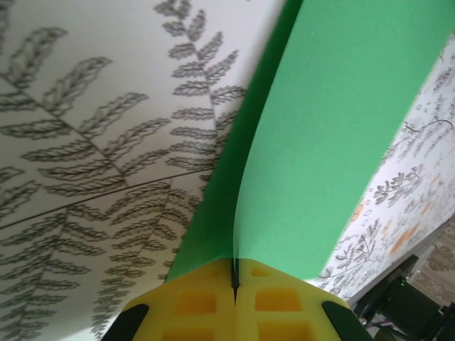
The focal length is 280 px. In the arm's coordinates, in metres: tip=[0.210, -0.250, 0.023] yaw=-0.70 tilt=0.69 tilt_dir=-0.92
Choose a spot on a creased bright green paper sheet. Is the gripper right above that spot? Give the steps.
Creased bright green paper sheet: at (359, 57)
Going straight down, the gripper lands at: (218, 254)
Error right in the image ≈ 0.061 m
Error up in the image ≈ 0.060 m
Image right, in the arm's axes = (cos(yaw), sin(yaw)) = (cos(-0.70), sin(-0.70)) = (0.765, -0.644)
Image up, in the arm's axes = (-sin(yaw), cos(yaw)) = (0.644, 0.765)
Move = error right × image right + error up × image up = 0.061 × (0.765, -0.644) + 0.060 × (0.644, 0.765) = (0.085, 0.007) m
New position = tip + move = (0.210, -0.250) + (0.085, 0.007) = (0.295, -0.243) m
Length of the move = √(0.085² + 0.007²) = 0.085 m
Lined up (within 0.02 m)? 0.085 ≥ 0.02, so no
